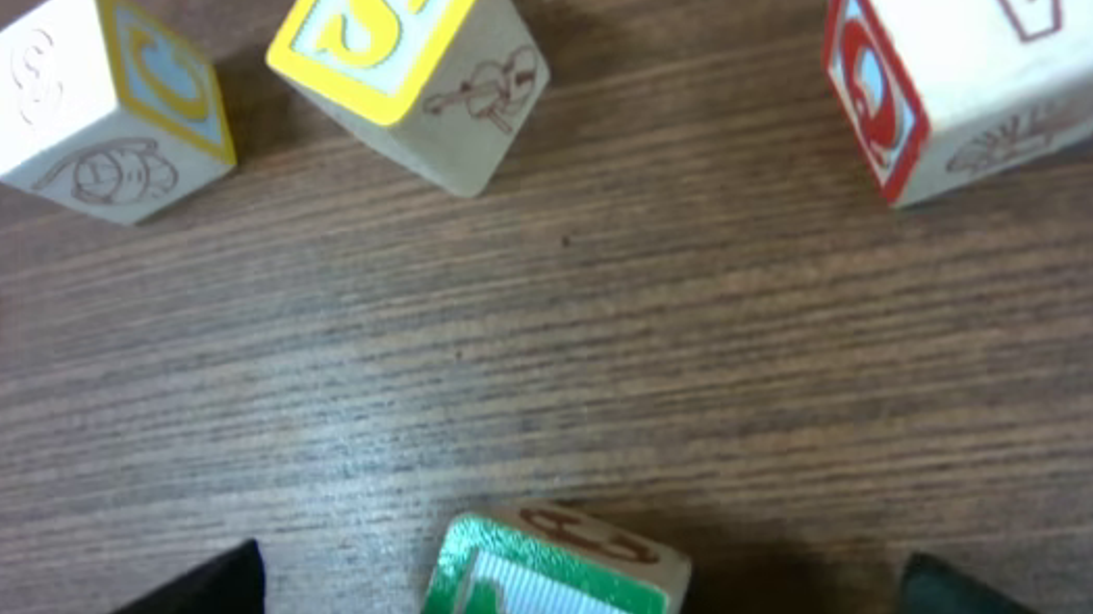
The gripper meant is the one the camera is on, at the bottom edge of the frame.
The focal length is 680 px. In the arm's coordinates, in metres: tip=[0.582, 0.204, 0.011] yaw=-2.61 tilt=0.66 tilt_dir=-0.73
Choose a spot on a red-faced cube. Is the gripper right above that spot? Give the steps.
Red-faced cube: at (987, 57)
Where the gripper would land: (579, 584)
Offset right in the picture ≈ 0.054 m
Offset up in the picture ≈ 0.064 m
Picture right, in the arm's axes = (cos(yaw), sin(yaw)) = (cos(-2.61), sin(-2.61)) = (-0.862, -0.507)
Picture up, in the arm's axes = (-sin(yaw), cos(yaw)) = (0.507, -0.862)
Move = offset right * picture right + offset up * picture up = 0.054 * (-0.862, -0.507) + 0.064 * (0.507, -0.862) = (-0.014, -0.083) m
New position = tip + move = (0.582, 0.204) + (-0.014, -0.083) = (0.568, 0.121) m
Length of the move = sqrt((-0.014)^2 + (-0.083)^2) = 0.084 m
Lined up (within 0.02 m)? 0.084 >= 0.02, so no
